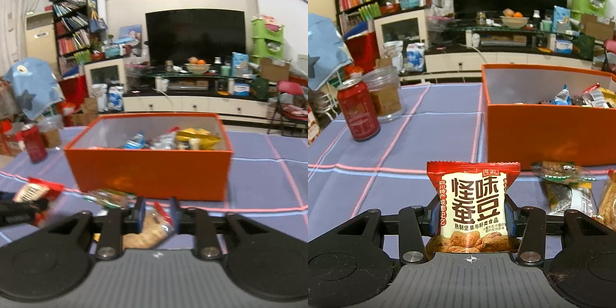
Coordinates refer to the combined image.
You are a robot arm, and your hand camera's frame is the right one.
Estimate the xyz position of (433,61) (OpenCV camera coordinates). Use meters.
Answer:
(-0.232, -0.739, 1.468)

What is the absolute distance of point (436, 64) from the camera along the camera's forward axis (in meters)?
1.478

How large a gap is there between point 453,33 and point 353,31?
3.264ft

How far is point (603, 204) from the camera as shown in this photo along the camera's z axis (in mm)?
176

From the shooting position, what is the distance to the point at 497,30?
1.383m

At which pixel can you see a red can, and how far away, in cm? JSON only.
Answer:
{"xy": [359, 111], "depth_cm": 32.4}

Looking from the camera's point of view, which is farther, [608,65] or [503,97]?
[608,65]

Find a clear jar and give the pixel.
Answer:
(384, 93)

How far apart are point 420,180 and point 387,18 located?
1702 mm

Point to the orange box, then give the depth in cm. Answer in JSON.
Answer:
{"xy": [568, 134], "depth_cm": 22.1}

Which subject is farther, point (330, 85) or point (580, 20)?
point (580, 20)

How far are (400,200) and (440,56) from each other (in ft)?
4.754

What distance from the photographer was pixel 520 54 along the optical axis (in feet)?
4.405

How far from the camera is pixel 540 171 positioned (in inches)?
8.61

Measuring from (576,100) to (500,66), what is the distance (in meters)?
0.148

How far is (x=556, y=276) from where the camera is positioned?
0.048 m

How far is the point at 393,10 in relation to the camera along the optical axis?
4.288 feet

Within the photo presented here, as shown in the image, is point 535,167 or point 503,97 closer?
point 535,167

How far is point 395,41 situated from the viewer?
1452 millimetres

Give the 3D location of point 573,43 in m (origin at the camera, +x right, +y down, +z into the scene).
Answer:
(0.879, -0.884, 1.233)
